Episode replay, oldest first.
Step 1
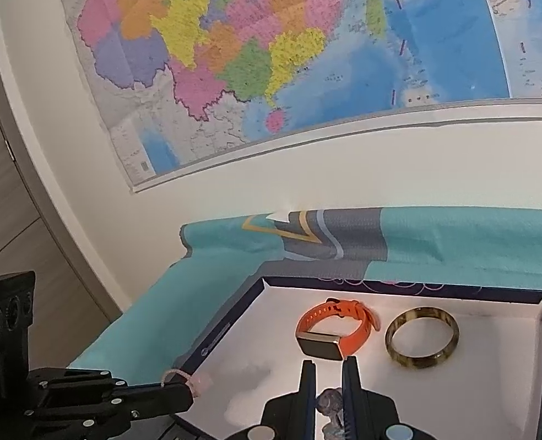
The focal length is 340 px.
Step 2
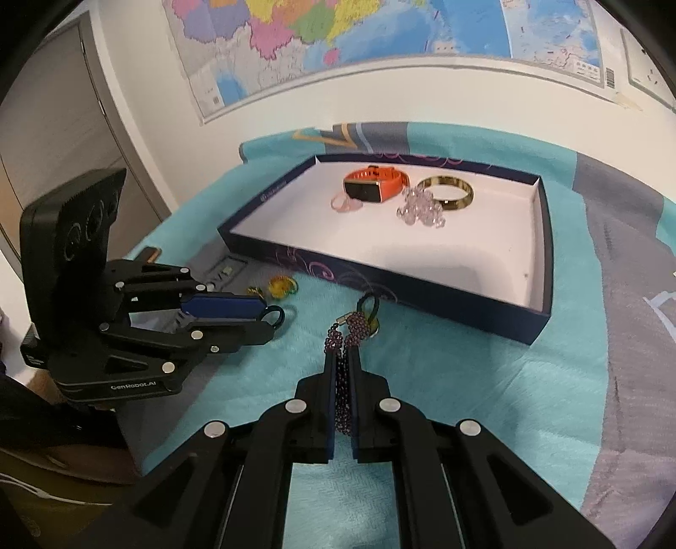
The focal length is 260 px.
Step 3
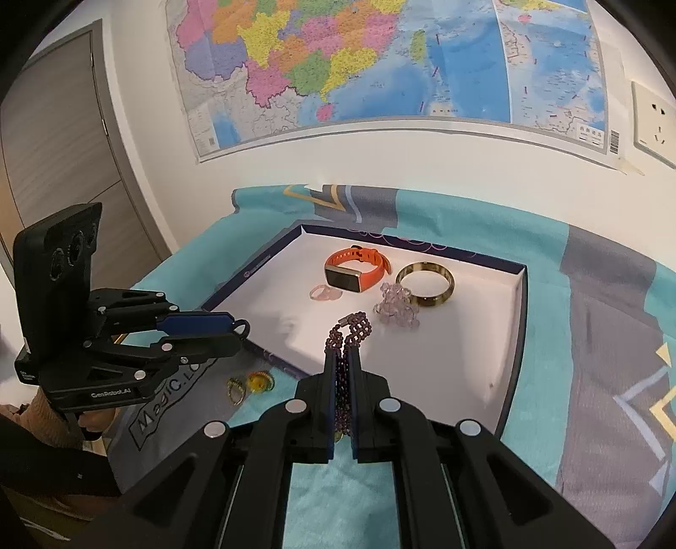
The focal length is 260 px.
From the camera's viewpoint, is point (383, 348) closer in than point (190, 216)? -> Yes
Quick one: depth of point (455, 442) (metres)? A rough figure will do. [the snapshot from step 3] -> 0.06 m
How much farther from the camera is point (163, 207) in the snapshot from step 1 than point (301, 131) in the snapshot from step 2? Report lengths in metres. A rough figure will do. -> 0.30 m
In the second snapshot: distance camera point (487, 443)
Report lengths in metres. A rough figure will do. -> 0.06 m
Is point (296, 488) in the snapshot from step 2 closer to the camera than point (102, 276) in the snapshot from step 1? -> Yes
